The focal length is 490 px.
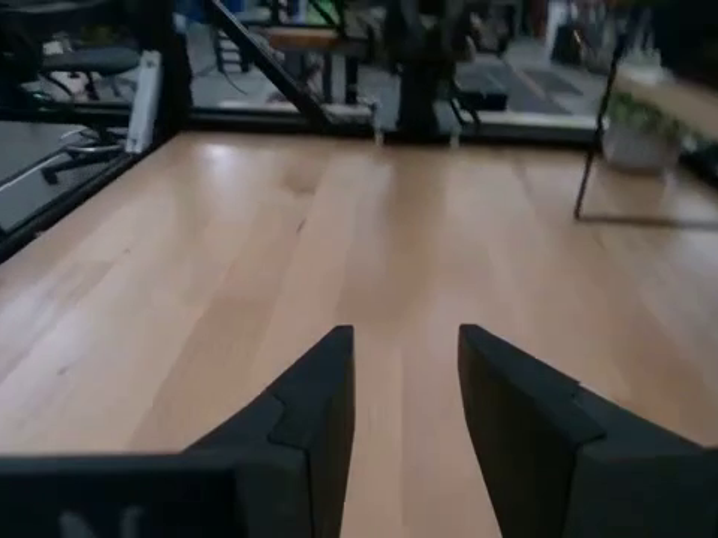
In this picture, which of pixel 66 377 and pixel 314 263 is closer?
pixel 66 377

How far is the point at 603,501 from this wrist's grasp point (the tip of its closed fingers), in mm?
57

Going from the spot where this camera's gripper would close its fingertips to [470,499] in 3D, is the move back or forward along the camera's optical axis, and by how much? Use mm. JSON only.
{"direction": "forward", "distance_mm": 119}

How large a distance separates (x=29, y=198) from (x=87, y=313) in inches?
9.00

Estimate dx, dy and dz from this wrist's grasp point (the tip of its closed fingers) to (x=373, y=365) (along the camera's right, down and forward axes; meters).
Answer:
(-0.004, 0.041, 0.194)

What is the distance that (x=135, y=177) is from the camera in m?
0.563

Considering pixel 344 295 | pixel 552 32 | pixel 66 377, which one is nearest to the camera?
pixel 66 377

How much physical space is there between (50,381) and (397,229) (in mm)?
303

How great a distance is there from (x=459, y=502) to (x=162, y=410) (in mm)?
166

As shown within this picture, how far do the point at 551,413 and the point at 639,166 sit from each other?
0.672 metres

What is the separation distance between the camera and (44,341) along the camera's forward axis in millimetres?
316

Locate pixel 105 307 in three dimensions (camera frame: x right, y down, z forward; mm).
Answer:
(-181, 27, 348)

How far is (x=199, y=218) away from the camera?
0.476 metres

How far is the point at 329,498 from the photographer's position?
0.072 metres

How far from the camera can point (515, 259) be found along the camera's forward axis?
1.375 ft

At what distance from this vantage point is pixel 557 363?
0.301 meters

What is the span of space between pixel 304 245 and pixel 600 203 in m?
0.341

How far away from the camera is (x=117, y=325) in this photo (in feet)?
1.091

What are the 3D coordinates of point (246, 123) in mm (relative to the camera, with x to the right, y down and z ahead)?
(-170, -219, 731)

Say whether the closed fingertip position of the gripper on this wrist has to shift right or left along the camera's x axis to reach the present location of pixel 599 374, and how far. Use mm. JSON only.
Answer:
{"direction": "right", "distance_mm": 135}

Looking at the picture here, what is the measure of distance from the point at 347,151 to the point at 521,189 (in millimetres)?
239

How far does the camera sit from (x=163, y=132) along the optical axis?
708mm

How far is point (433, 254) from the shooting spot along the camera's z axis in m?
0.423

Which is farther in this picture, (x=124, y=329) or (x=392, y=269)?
(x=392, y=269)

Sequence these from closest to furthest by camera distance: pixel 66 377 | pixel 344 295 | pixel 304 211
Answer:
1. pixel 66 377
2. pixel 344 295
3. pixel 304 211

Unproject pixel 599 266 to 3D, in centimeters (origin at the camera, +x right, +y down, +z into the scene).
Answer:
(20.8, -0.2, 41.4)

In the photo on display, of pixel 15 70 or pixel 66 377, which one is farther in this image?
pixel 15 70
